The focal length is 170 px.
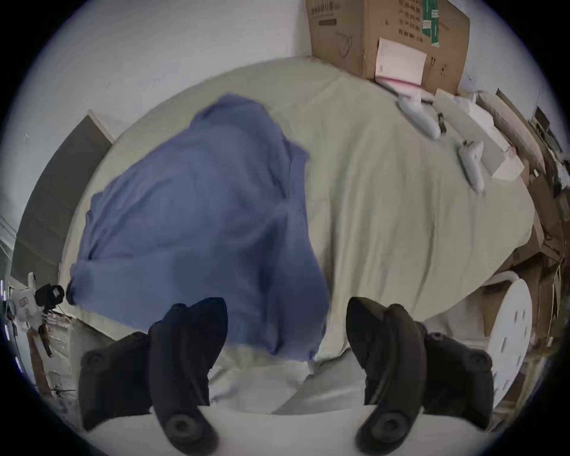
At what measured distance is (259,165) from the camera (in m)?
0.241

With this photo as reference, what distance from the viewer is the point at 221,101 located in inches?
12.96

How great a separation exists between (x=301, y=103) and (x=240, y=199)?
25.2 cm

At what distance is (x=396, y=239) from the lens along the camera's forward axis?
0.154 meters

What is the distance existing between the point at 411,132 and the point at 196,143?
1.362 ft

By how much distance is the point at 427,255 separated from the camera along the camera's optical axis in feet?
0.463

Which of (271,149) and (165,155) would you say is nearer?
(271,149)

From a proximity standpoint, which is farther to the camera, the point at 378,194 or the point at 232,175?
the point at 232,175

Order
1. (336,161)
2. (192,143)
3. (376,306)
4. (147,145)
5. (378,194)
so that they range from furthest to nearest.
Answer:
1. (147,145)
2. (192,143)
3. (336,161)
4. (378,194)
5. (376,306)

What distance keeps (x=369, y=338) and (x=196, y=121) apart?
0.486 meters

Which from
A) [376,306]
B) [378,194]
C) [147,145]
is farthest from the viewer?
[147,145]

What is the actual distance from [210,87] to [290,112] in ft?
1.773

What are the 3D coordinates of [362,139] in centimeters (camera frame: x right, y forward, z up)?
(12.1, 22.1, 13.9)

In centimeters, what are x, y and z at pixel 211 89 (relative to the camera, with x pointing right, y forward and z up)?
(-29.3, 47.9, 55.3)

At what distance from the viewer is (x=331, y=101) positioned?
283 mm

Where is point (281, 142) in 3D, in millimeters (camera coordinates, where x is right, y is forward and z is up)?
(-5, 248, 138)

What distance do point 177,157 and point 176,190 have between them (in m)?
0.079

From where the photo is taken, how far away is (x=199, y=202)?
0.759 ft

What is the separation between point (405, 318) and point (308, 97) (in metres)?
0.412

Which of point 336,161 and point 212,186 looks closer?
point 336,161

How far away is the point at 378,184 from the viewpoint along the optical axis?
0.601 feet

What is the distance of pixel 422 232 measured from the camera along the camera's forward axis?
0.152 meters

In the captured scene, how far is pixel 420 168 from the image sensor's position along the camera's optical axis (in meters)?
0.189
